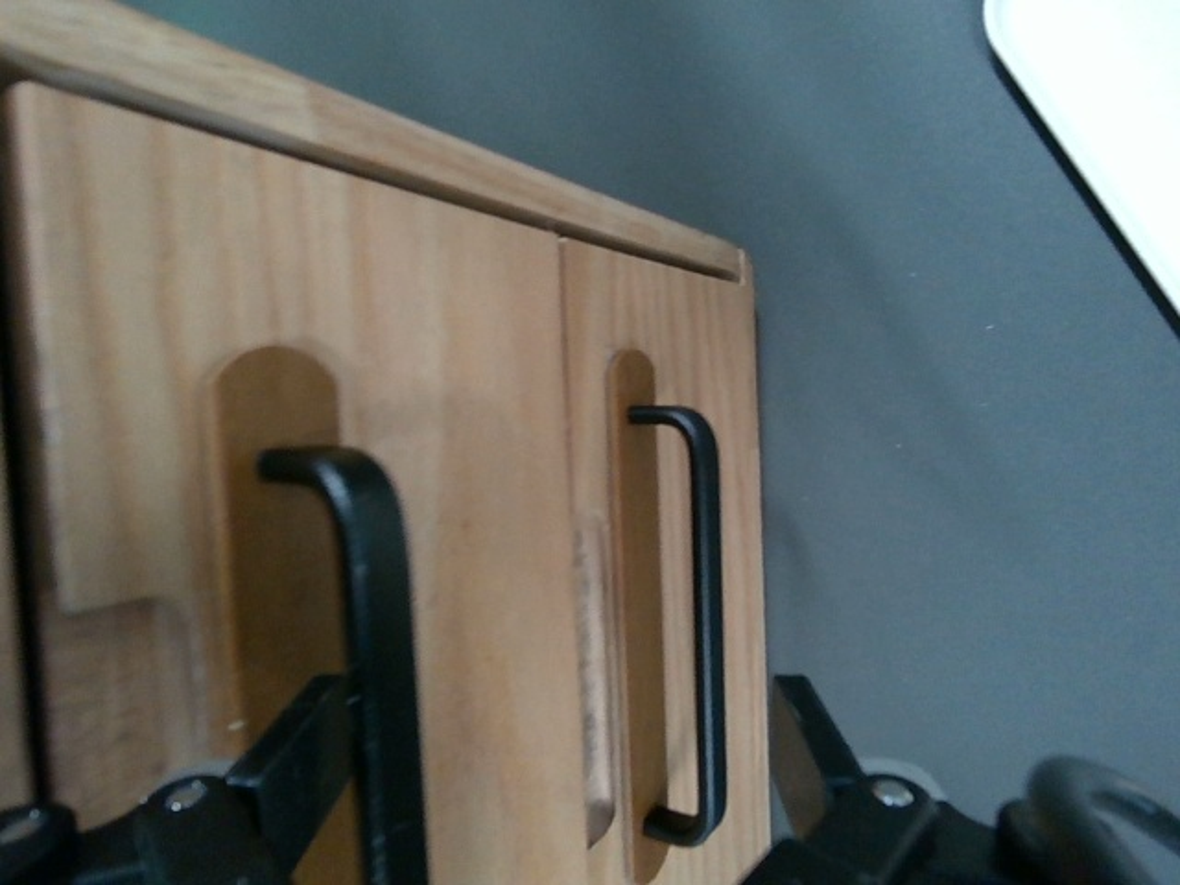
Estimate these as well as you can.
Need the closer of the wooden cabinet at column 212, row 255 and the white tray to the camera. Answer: the wooden cabinet
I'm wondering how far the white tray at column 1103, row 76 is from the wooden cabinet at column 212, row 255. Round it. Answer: 33 centimeters
